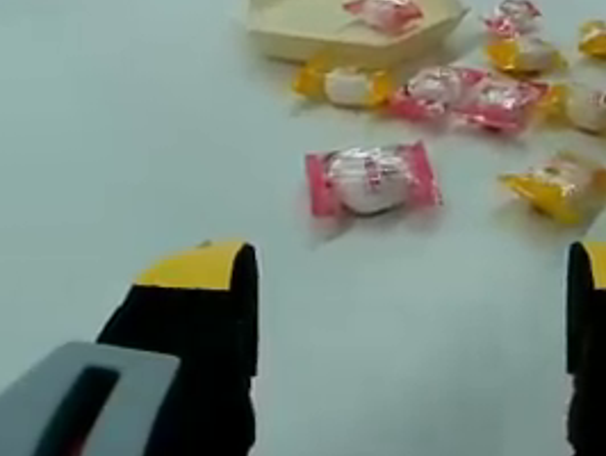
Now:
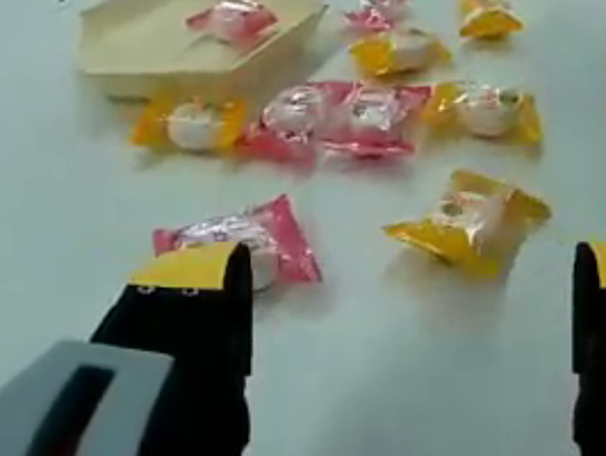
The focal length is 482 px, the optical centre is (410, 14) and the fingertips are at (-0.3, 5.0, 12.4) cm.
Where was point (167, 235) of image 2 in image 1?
[320, 158]
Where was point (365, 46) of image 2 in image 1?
[497, 47]
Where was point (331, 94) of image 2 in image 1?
[465, 77]
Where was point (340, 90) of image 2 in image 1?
[473, 75]
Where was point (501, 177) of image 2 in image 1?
[595, 161]
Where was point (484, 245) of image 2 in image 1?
[573, 200]
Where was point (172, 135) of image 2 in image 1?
[327, 89]
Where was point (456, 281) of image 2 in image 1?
[548, 226]
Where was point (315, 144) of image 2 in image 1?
[448, 113]
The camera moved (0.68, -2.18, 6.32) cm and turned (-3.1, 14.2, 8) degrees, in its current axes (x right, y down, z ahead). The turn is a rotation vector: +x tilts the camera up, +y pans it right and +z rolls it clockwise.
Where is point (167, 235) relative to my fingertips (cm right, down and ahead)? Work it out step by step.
Same point in image 1: (320, 158)
Lens distortion: too large to triangulate
Estimated depth ~ 17.7 cm
Right of the camera ~ -10.7 cm
Down from the camera ~ 9.8 cm
Offset = (right, down, depth) - fingertips = (-10.7, 9.8, 17.7) - (-0.3, 5.0, 12.4) = (-10.4, 4.8, 5.3) cm
Would closing now pinch that exact spot? no
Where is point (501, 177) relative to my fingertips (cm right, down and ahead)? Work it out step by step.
Same point in image 1: (595, 161)
Lens distortion: significant, but it mostly cancels in the depth
Corrected for the turn = (595, 161) rotated by (3.1, -14.2, -8) degrees = (481, 108)
Shift in y = 108 - 177 = -69 px
Pixels from centre = 108 - 14 = 94 px
Depth = (focal length * move down - pixels from centre * move ahead) / shift = (482 * (-2.18) - 94 * 6.32) / (-69) = (-1050.76 - 594.08) / (-69) = -1644.84 / (-69) = 23.8 cm
Right of the camera ~ 4.8 cm
Down from the camera ~ 8.5 cm
Offset = (right, down, depth) - fingertips = (4.8, 8.5, 23.8) - (-0.3, 5.0, 12.4) = (5.1, 3.5, 11.4) cm
Would closing now pinch that exact spot? no
